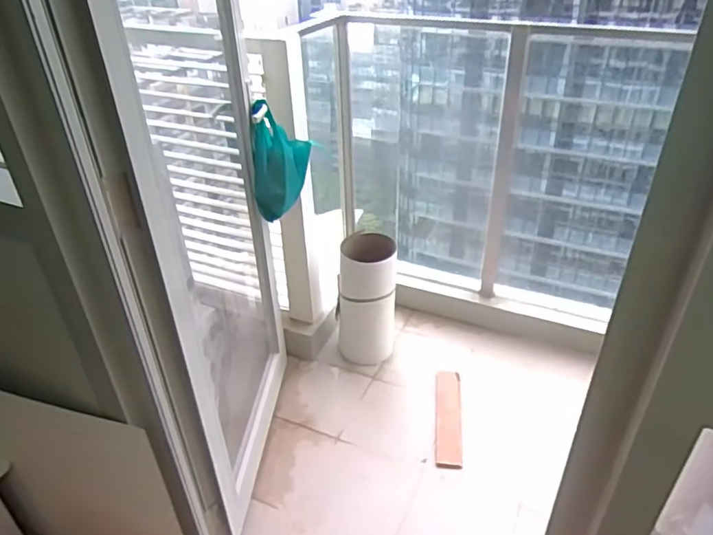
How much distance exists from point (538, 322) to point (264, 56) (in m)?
1.387

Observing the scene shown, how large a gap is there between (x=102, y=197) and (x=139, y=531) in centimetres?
109.8

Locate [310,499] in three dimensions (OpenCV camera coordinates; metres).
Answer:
(-0.139, 0.696, 1.616)

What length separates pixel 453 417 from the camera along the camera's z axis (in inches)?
71.43

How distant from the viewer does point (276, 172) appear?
4.884ft

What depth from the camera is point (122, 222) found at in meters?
0.887

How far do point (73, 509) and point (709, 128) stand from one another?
172.2 cm

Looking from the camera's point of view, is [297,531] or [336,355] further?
[336,355]

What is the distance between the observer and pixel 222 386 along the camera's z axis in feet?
4.389

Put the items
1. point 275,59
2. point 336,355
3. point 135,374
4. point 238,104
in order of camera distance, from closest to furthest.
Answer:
point 135,374
point 238,104
point 275,59
point 336,355

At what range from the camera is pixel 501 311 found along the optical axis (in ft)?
6.955

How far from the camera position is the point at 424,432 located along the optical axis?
1.762m

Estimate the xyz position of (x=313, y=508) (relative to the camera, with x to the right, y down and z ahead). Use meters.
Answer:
(-0.127, 0.712, 1.592)

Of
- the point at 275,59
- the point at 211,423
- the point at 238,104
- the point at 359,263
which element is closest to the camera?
the point at 211,423

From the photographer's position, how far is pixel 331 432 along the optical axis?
5.912ft

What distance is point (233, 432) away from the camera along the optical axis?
1419mm

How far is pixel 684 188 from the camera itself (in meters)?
0.438

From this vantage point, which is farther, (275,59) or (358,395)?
(358,395)

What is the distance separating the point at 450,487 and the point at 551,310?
826mm

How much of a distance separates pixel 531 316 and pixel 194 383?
4.546 ft

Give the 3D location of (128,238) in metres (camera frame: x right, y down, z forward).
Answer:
(-0.382, -0.048, 0.904)

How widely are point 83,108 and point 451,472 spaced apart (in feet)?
4.567
